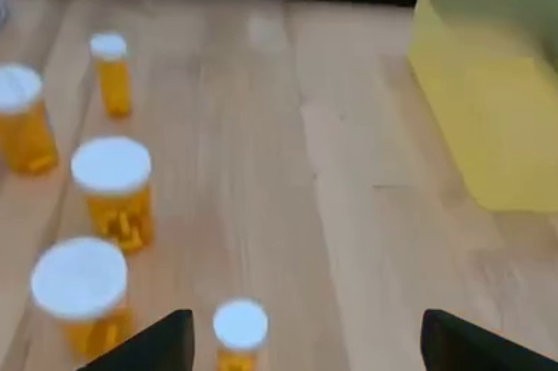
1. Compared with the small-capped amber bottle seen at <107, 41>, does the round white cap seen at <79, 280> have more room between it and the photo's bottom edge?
no
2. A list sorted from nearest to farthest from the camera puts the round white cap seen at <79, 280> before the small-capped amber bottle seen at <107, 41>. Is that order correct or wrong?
correct
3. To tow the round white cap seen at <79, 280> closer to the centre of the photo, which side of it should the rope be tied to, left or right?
right
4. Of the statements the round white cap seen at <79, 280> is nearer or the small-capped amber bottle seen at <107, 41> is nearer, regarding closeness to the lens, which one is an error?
the small-capped amber bottle is nearer
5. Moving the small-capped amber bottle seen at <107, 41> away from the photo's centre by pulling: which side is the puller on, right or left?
left
